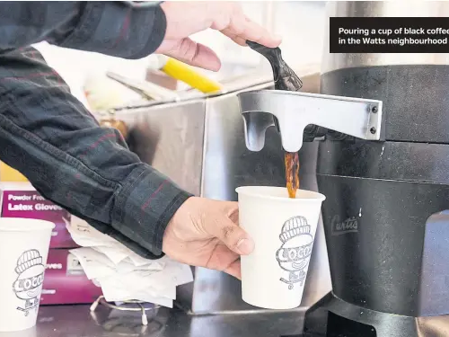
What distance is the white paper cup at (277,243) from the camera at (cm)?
The depth is 77.5cm.
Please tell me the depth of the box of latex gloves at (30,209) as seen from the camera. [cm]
Roughly 101.7cm.
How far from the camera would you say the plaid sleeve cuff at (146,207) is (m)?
Somewhere near 0.918m.
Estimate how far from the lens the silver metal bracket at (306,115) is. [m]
About 0.780m from the camera.
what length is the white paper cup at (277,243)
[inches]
It's 4.3in long.
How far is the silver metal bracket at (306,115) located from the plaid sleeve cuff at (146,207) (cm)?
approx 22.7cm
